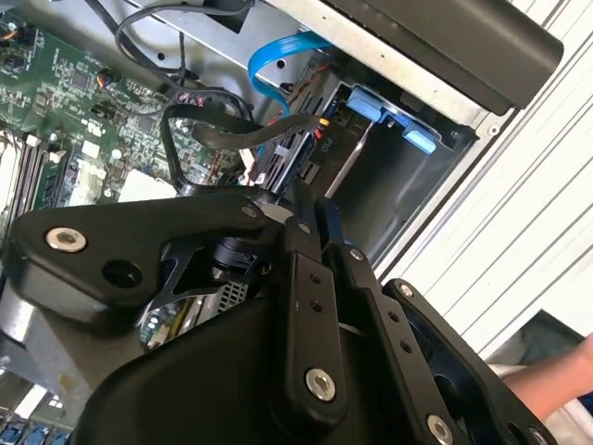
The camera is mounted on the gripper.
Give the 3D distance separating the point at (104, 304) and the point at (398, 190). Tell me briefly.
=> About 194 mm.
Find the depth of the point at (246, 256). Tell me briefly.
=> 111 mm from the camera.
ok so the point at (410, 351) and the point at (104, 304), which one is further away from the camera in this shot
Tell me briefly.
=> The point at (410, 351), it's more distant.
Which has the larger depth value, the point at (398, 190) or the point at (203, 162)? Tell me briefly.
=> I think the point at (203, 162).
distance from camera to the point at (502, 265)? Tell me briefly.
=> 395 mm, roughly.
The point at (203, 162) to the point at (410, 351), how far? Tell me briefly.
=> It comes to 280 mm.
